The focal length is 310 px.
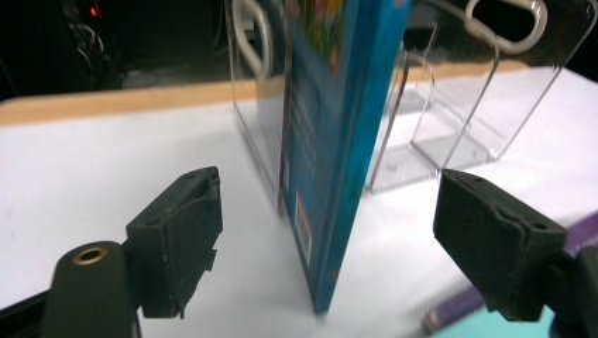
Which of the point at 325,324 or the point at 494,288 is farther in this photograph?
the point at 325,324

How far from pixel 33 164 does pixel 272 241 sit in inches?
7.49

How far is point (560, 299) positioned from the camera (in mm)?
65

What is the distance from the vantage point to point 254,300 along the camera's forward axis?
0.209 metres

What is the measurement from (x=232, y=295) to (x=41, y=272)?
109 millimetres

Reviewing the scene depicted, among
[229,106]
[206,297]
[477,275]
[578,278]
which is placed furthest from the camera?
[229,106]

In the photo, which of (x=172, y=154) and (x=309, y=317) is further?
(x=172, y=154)

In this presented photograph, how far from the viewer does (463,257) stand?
8.9 cm

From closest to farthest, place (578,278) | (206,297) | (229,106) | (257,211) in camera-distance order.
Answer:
(578,278)
(206,297)
(257,211)
(229,106)

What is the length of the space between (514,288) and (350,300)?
0.188m

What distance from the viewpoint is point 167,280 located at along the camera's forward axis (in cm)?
6.8

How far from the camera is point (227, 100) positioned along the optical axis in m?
0.434

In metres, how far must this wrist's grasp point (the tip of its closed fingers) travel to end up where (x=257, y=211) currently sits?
0.177

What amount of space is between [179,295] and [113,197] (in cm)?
19.6

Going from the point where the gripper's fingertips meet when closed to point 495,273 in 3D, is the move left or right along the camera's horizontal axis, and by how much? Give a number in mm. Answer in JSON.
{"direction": "right", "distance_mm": 40}

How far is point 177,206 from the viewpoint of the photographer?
2.87 inches

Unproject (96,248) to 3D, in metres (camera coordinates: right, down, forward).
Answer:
(-0.041, 0.016, 0.062)

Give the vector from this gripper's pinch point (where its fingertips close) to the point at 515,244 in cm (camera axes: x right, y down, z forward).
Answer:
(4.0, 1.0, -4.4)

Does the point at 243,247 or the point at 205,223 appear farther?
the point at 243,247

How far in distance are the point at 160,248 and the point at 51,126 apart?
279 mm

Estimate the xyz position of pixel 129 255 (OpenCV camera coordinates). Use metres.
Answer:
(-0.037, 0.019, 0.065)

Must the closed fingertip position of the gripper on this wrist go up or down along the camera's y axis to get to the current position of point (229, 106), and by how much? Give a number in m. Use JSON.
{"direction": "up", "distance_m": 0.096}

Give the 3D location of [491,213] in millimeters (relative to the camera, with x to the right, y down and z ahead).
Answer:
(48, 11, 77)

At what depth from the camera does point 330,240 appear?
167 millimetres

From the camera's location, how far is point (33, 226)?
0.622ft

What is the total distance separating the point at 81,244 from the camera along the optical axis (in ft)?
0.632
